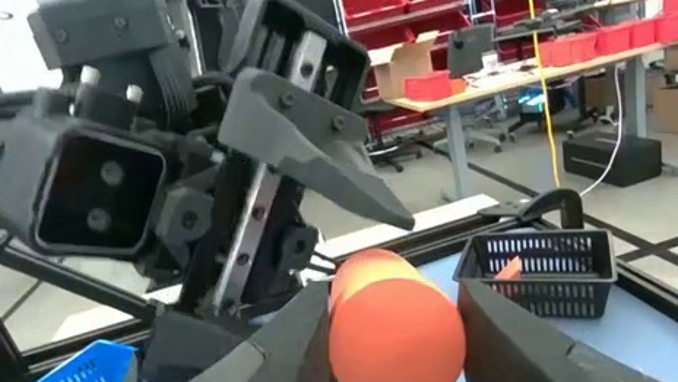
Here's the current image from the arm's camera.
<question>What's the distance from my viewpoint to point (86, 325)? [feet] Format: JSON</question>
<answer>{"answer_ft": 2}</answer>
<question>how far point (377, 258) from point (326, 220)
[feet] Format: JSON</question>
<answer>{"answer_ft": 11}</answer>
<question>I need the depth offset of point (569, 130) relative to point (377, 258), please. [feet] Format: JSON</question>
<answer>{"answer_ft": 11}</answer>
